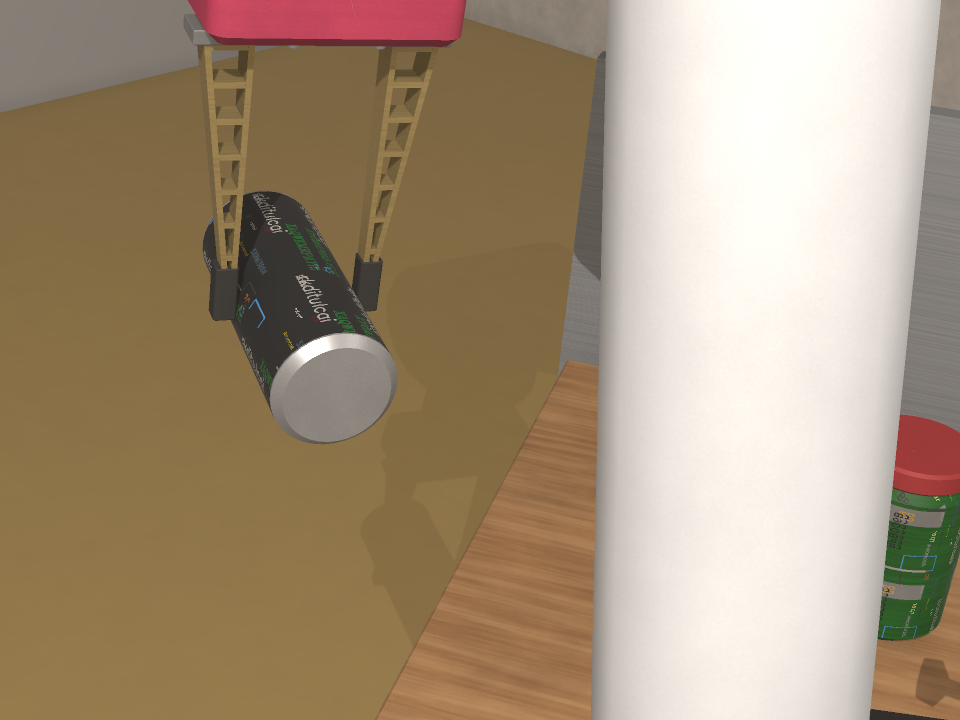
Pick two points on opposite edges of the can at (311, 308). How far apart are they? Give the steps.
Actual size ≈ 5.1 cm
Opposite edges: (243, 348), (350, 286)
Size in pixels = √((350 − 243)² + (348 − 286)²) = 124 px
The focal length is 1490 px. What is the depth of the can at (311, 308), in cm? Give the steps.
Distance = focal length × actual size / size in pixels = 1490 × 5.1 / 124 = 61.3 cm
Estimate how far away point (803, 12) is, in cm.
33.5
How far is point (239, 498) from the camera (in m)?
2.20
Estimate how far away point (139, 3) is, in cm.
371.0
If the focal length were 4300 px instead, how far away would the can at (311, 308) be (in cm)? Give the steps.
Distance = focal length × actual size / size in pixels = 4300 × 5.1 / 124 = 176.9 cm
